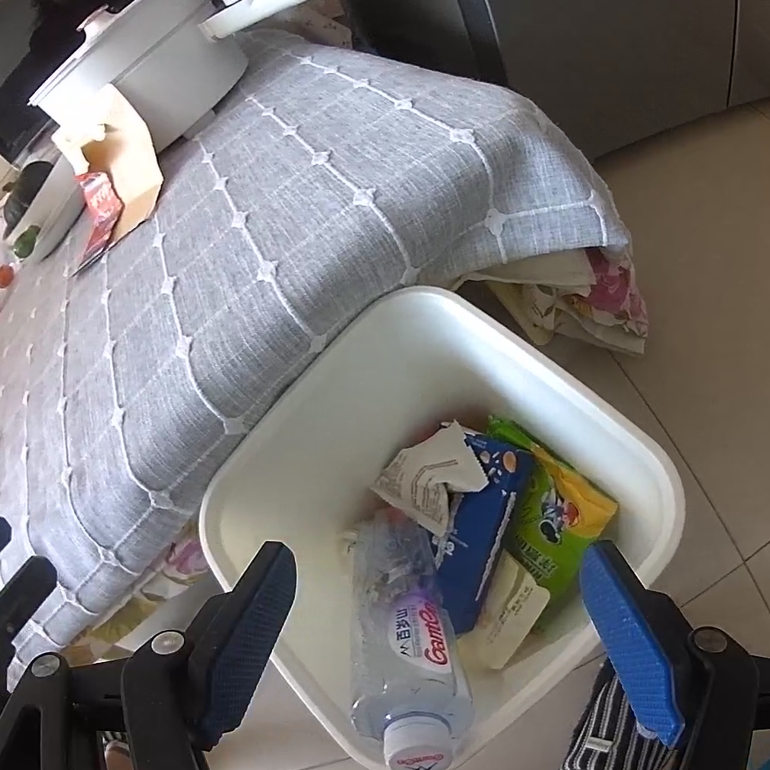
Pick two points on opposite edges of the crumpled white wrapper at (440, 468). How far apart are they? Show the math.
Real size ~ 8.0 cm
Edges: (405, 513), (464, 439)
Size in pixels = sqrt((464 - 405)**2 + (513 - 439)**2) = 95 px
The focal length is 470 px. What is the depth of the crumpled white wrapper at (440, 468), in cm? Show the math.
Distance = focal length * real size / size in pixels = 470 * 8.0 / 95 = 39.6 cm
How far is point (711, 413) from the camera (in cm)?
44.9
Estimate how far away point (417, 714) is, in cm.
18.5
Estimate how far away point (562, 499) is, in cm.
34.9
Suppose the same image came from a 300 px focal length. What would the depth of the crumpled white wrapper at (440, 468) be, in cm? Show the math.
Distance = focal length * real size / size in pixels = 300 * 8.0 / 95 = 25.3 cm
